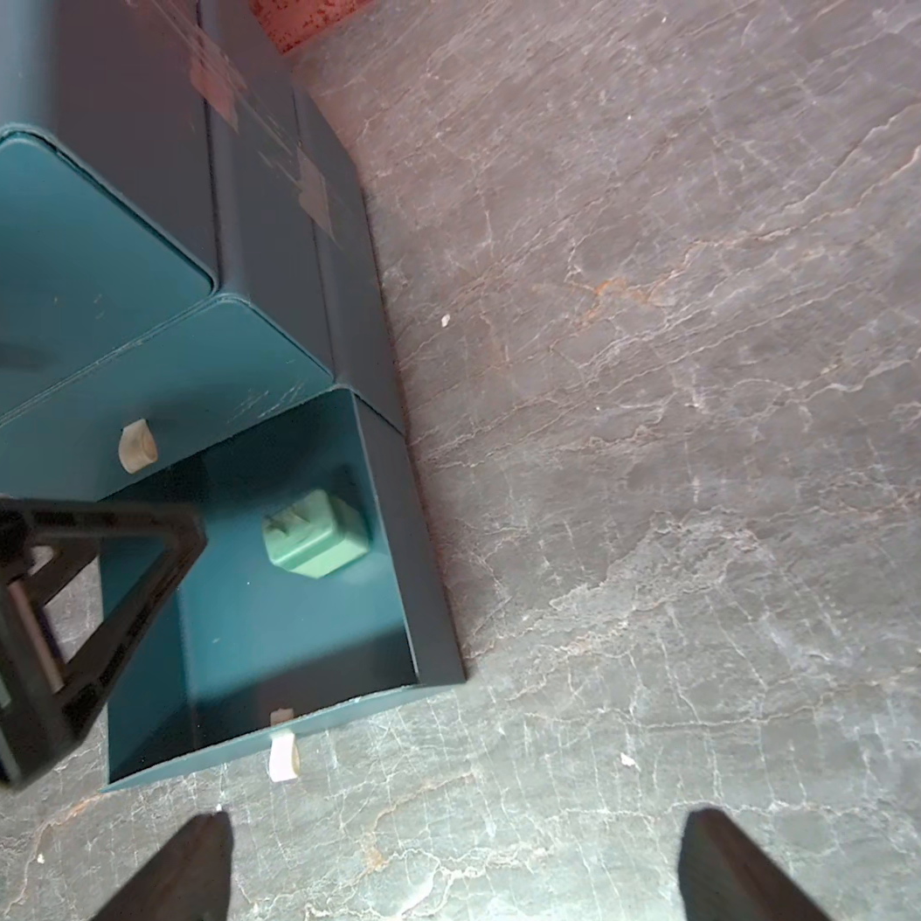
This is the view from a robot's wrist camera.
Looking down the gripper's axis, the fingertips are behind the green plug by 20 centimeters.
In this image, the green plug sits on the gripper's left.
